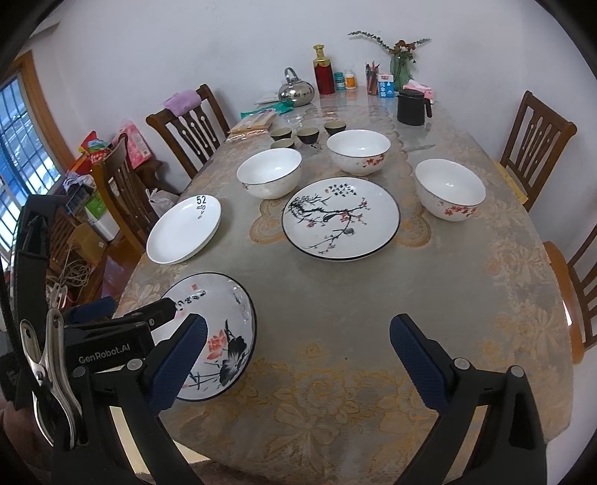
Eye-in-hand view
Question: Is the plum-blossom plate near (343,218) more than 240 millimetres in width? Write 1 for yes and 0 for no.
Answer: 0

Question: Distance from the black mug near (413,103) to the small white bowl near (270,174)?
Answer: 478 millimetres

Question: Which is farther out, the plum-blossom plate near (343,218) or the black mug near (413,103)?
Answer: The black mug

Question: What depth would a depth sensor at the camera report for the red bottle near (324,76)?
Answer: 807 millimetres

